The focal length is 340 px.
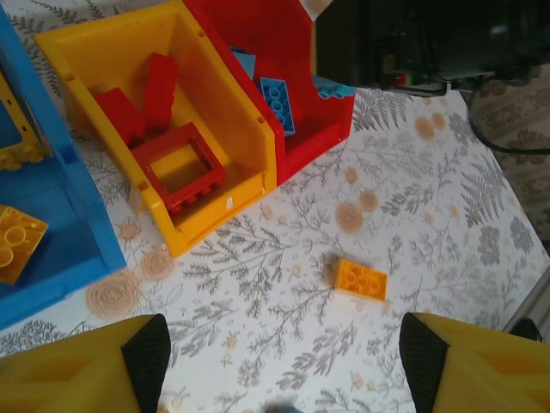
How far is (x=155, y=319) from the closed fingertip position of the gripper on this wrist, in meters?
0.035

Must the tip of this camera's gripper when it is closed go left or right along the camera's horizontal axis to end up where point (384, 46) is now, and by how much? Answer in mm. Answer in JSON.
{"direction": "right", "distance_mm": 57}

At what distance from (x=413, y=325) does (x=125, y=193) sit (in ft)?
0.907

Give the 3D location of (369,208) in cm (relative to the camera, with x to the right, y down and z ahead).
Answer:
(11.4, 0.2, 41.8)

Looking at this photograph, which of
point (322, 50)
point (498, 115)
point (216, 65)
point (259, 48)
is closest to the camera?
point (322, 50)

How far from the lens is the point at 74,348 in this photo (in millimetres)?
71

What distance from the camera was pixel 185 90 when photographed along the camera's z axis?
336mm

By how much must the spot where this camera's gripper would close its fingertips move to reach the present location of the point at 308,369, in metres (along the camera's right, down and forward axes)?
(0.028, 0.128, 0.239)

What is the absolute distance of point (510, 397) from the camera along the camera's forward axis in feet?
0.175

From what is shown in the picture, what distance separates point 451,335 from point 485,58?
0.151 metres

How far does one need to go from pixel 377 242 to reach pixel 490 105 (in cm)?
40.2

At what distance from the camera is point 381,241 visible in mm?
414

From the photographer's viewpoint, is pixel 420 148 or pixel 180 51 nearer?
pixel 180 51

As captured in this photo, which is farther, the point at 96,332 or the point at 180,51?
the point at 180,51

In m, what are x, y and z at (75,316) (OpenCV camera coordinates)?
(-0.159, 0.085, 0.259)

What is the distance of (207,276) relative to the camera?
1.022 feet

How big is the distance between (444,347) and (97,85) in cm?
32.1

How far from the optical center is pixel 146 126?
29.8 centimetres

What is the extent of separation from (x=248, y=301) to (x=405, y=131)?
0.334 metres

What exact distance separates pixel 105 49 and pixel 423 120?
1.429ft

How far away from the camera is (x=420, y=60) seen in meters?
0.179

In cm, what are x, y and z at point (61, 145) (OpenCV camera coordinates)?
(-12.0, -3.4, 18.4)

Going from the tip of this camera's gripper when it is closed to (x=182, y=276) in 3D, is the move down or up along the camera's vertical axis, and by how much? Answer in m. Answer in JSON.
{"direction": "down", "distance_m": 0.028}

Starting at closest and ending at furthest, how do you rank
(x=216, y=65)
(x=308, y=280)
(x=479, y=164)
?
(x=216, y=65) < (x=308, y=280) < (x=479, y=164)

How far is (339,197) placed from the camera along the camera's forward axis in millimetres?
401

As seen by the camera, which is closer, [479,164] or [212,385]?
[212,385]

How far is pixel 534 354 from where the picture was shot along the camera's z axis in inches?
2.62
